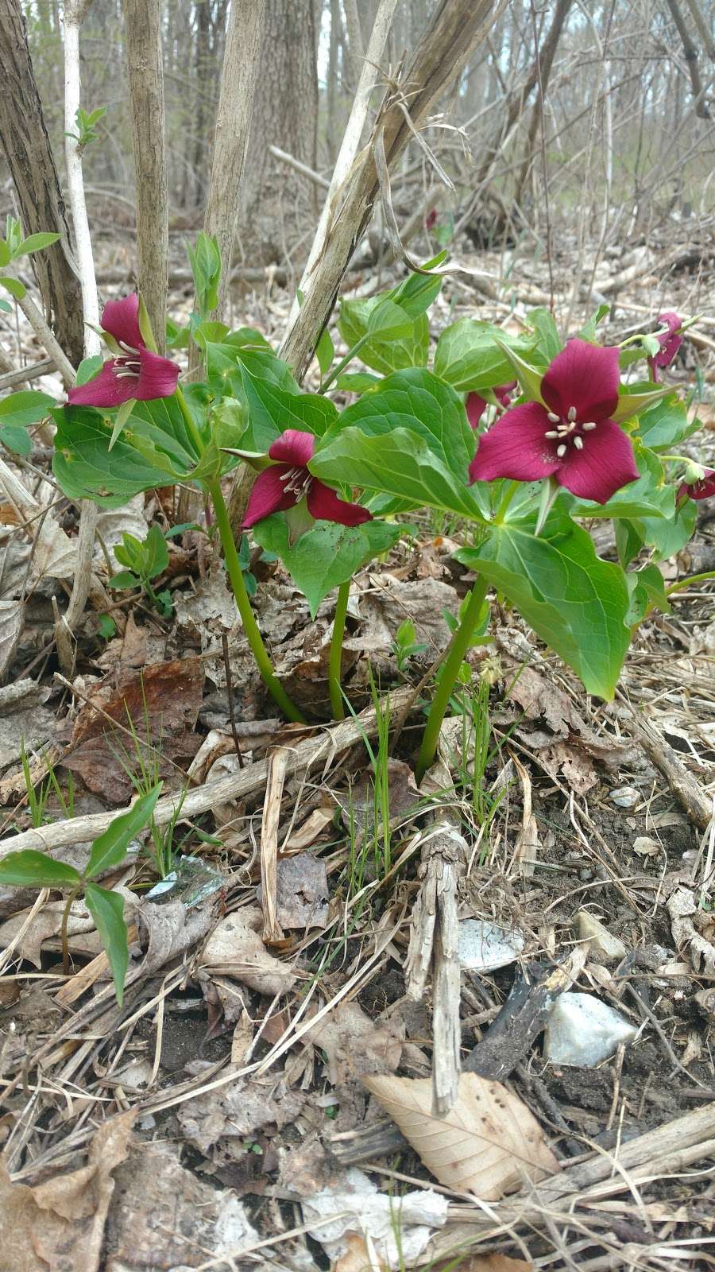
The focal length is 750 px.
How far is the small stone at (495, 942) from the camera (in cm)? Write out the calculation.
Endpoints: (457, 946), (524, 946)
Actual size ≈ 2.9 cm
Size in the image = 524 − 457 = 67 px
Distance from the camera = focal length × actual size / size in the image = 750 × 2.9 / 67 = 32.5 cm
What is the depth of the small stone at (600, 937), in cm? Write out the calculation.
Endpoints: (574, 916), (622, 959)
Actual size ≈ 2.9 cm
Size in the image = √((622 − 574)² + (959 − 916)²) = 64 px
Distance from the camera = focal length × actual size / size in the image = 750 × 2.9 / 64 = 34.0 cm
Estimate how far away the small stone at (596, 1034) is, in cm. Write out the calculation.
Endpoints: (545, 1031), (638, 1031)
Actual size ≈ 3.7 cm
Size in the image = 638 − 545 = 93 px
Distance from the camera = focal length × actual size / size in the image = 750 × 3.7 / 93 = 29.8 cm
